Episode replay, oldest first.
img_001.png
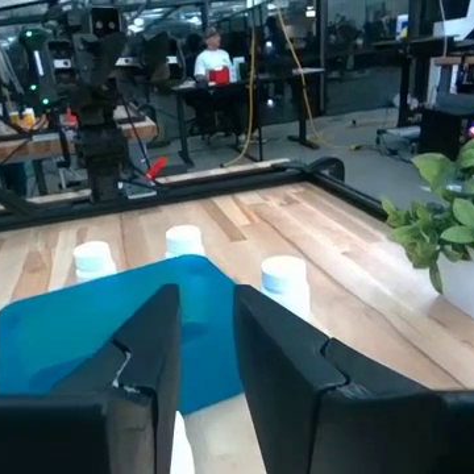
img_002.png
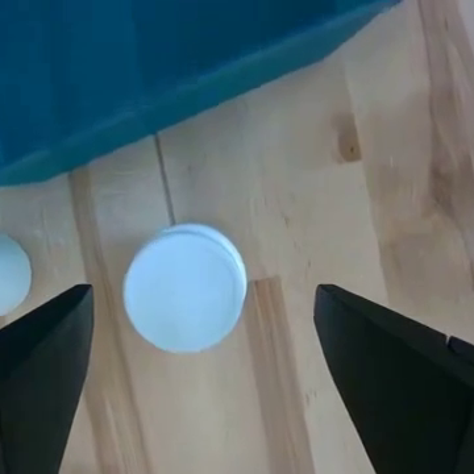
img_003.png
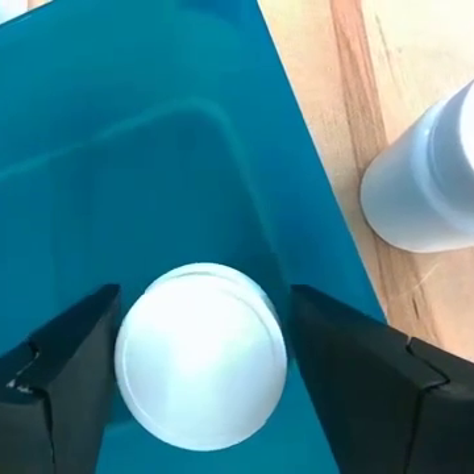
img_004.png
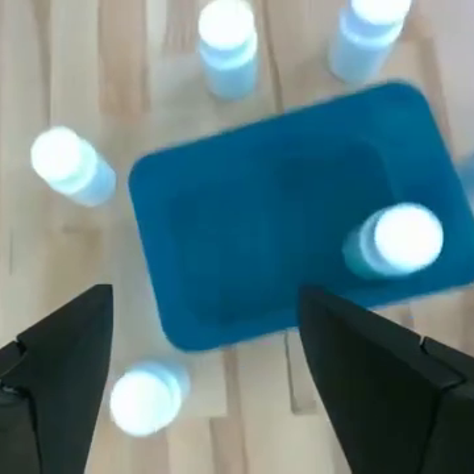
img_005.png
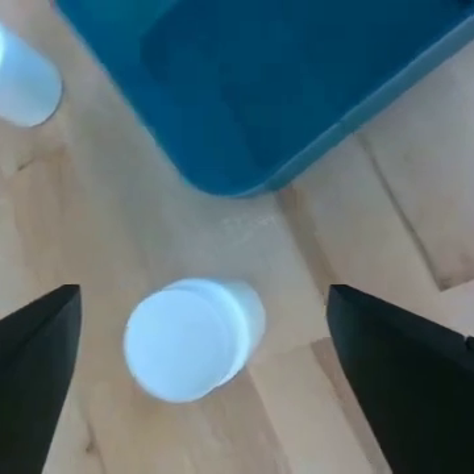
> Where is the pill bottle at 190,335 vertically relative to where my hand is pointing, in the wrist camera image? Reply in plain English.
To bring the jaws onto the pill bottle at 190,335 vertically in the wrist view, the gripper should travel 2.1 centimetres down.
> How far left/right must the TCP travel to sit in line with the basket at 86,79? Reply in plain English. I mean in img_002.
Seen from the wrist camera, the basket at 86,79 is offset from the fingertips by 5.1 centimetres to the left.
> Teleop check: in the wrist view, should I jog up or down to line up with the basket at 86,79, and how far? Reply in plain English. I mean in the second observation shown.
Relative to where the jaws point in the wrist view, the basket at 86,79 is 5.3 centimetres up.
